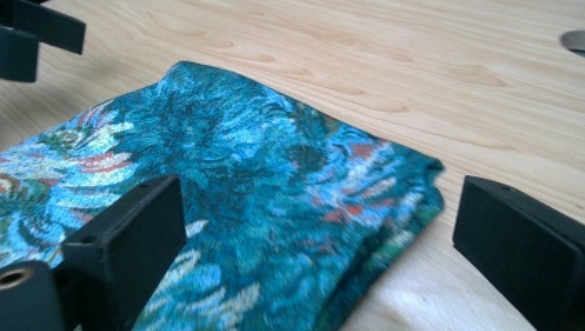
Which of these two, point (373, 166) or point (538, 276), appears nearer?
point (538, 276)

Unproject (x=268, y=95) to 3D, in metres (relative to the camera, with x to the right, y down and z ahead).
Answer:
(-0.014, -0.041, 0.176)

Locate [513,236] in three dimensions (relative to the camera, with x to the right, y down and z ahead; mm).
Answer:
(53, 17, 71)

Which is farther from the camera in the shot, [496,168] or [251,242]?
[496,168]

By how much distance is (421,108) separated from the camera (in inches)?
7.97

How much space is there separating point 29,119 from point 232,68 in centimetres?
15.8

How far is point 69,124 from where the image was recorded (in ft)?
0.582

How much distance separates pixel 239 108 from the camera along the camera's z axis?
0.174 m

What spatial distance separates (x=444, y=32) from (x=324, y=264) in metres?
0.250

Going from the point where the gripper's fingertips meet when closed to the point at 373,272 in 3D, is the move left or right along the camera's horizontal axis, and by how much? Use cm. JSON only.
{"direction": "right", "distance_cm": 2.5}

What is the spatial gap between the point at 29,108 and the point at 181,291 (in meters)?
0.222

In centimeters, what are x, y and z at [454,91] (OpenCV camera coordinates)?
(11.5, -5.2, 21.1)

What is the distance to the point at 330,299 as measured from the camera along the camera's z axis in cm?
10.7

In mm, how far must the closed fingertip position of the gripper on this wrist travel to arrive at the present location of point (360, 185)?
33

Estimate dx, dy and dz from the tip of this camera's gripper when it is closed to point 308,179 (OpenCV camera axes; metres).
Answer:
(-0.001, 0.001, 0.034)

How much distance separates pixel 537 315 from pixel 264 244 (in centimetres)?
8.8

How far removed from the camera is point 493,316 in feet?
0.390

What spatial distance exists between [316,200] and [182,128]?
0.092 m

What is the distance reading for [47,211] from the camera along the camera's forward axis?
0.459 ft

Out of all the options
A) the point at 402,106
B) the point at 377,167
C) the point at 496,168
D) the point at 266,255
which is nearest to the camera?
the point at 266,255

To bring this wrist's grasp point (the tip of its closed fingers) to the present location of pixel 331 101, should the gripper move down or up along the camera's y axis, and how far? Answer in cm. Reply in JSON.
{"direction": "up", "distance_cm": 5.2}

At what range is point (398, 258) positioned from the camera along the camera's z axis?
137mm

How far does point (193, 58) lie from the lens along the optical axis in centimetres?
26.6

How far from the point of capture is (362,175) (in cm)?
14.1

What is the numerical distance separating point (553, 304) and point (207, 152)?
0.149 meters

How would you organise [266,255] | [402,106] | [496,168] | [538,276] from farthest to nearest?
[402,106] > [496,168] > [266,255] > [538,276]
